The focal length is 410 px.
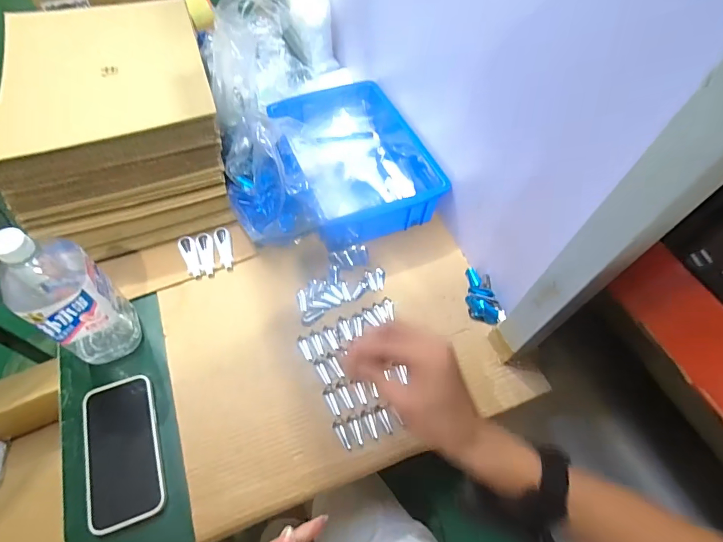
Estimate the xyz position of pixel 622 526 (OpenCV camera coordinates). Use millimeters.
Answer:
(215, 213, 356)

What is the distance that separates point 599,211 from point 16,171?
67.8 centimetres

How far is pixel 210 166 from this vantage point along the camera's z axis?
615mm

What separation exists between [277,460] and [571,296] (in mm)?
382

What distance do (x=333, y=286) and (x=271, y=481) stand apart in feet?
0.90

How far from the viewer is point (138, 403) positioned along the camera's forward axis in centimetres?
50.1

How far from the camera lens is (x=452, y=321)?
1.978 feet

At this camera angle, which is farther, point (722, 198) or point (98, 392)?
point (98, 392)

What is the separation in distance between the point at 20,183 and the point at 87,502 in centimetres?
41.7

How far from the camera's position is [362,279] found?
0.63 m

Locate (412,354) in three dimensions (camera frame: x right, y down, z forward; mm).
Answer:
(40, 68, 333)

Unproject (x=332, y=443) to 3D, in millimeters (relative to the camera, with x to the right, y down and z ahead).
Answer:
(-38, 214, 503)

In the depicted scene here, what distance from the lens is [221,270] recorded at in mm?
627

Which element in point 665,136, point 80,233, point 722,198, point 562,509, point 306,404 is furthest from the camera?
point 80,233

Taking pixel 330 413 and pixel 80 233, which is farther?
pixel 80 233

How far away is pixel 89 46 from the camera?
637 millimetres

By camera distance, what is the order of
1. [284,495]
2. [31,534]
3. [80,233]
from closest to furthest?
[284,495]
[80,233]
[31,534]

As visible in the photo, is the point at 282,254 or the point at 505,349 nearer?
the point at 505,349

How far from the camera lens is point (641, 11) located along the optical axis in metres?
0.40

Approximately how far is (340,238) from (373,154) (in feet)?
0.71

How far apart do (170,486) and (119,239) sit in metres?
0.38

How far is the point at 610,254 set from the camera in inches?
14.08

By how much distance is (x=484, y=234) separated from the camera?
0.60 meters
